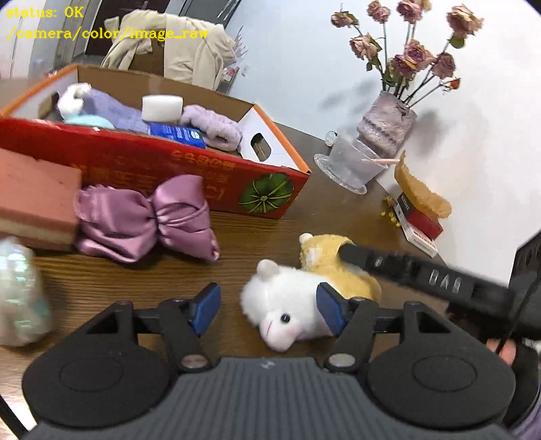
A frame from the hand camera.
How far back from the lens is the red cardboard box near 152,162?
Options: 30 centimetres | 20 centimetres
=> 20 centimetres
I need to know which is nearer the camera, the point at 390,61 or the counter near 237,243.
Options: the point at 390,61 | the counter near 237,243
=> the counter near 237,243
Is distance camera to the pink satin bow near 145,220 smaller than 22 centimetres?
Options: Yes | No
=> Yes
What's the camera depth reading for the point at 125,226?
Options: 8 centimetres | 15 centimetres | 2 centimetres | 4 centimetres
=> 15 centimetres
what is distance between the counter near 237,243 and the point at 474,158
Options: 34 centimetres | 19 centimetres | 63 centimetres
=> 63 centimetres
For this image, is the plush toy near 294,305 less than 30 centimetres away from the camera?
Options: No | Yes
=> Yes
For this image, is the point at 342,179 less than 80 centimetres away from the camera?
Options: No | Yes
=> Yes
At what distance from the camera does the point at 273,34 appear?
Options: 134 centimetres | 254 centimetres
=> 134 centimetres
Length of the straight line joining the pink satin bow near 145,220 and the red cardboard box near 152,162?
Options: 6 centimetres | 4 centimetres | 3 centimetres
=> 6 centimetres
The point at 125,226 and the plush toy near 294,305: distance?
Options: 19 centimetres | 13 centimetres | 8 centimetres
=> 13 centimetres
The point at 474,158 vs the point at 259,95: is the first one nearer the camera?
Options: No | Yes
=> Yes
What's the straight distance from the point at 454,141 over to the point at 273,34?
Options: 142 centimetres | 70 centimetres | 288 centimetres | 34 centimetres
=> 142 centimetres
